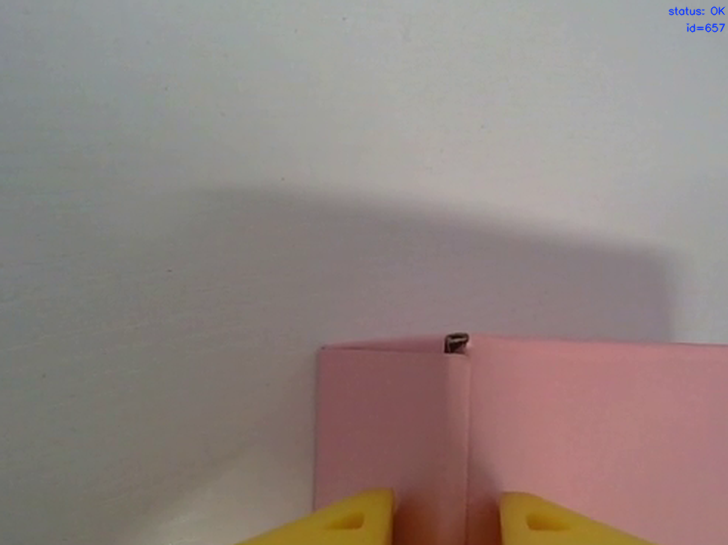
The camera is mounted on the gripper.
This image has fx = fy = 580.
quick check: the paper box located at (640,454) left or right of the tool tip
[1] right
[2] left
1
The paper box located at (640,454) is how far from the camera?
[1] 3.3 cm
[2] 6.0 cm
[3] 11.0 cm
3
